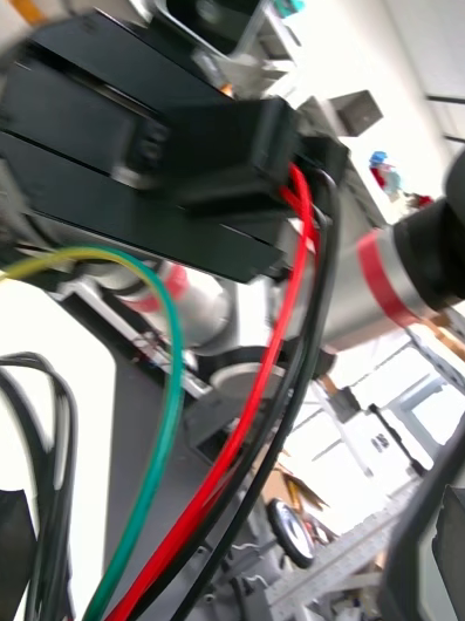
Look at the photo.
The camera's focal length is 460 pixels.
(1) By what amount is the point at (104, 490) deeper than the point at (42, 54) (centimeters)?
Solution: 53.8 centimeters
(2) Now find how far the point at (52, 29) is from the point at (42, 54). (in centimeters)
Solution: 0.7 centimeters
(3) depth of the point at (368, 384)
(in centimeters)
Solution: 309.2 centimeters
